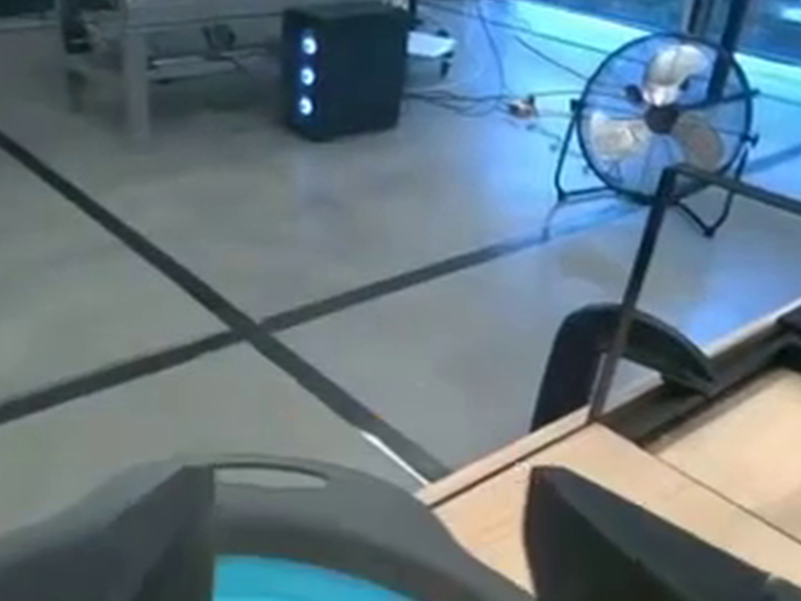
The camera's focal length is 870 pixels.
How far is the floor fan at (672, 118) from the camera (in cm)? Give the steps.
Physical span ≈ 58.6 cm
Edge pixels: (570, 118), (751, 118)
Span in pixels = 751 - 570 = 181 px
Distance from the camera = focal length × physical span / span in pixels = 870 × 58.6 / 181 = 281.7 cm
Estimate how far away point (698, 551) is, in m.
0.08
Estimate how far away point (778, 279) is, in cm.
253.8
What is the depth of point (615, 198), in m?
3.13
